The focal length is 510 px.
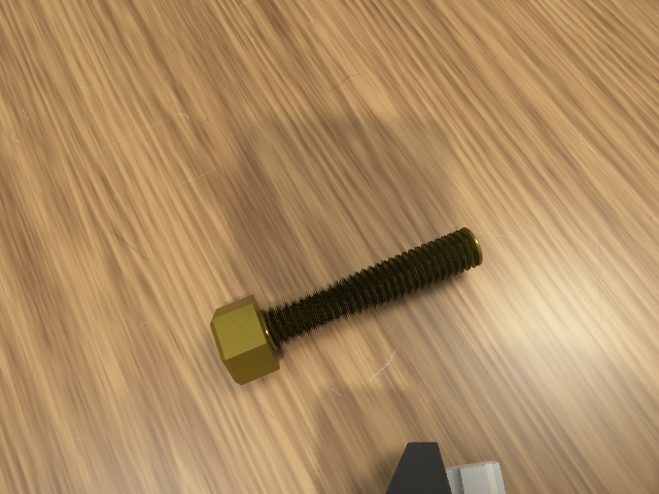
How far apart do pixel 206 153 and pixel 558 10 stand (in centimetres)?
11.4

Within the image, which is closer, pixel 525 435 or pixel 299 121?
pixel 525 435

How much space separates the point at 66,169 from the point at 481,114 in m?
0.113

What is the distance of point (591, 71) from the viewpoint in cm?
14.3

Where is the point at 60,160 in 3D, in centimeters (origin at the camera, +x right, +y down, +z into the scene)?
(-7.1, -2.3, 14.2)

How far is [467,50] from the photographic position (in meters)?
0.148

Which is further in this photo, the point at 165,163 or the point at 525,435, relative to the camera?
the point at 165,163

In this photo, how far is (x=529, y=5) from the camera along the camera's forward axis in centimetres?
15.3

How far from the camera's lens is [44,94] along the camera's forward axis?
150 mm

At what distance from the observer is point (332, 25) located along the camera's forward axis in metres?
0.154

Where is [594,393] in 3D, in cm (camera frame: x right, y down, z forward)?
(6.0, 3.3, 11.1)

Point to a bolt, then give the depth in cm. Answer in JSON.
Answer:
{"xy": [264, 331], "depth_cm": 10.8}

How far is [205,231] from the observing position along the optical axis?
132mm

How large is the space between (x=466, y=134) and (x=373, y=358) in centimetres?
6.6

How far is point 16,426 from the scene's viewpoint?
0.118 metres

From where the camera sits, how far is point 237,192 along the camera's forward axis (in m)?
0.135

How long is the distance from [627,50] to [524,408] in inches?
4.31
